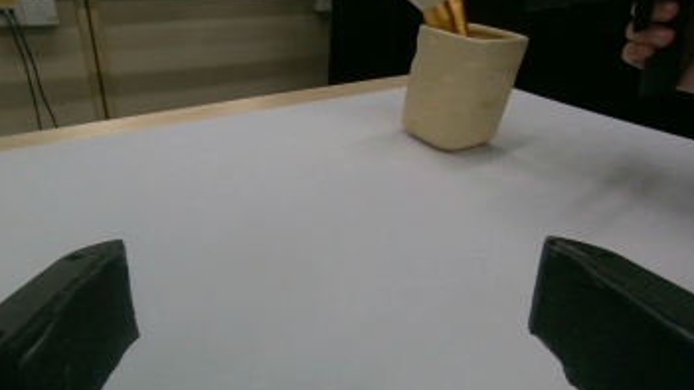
> Can you tell whether the cream square cup at [465, 66] is broader than 0.06 m? Return a boolean.
True
> Estimate the distance from the camera to the cream square cup at [465, 66].
About 0.383 m.
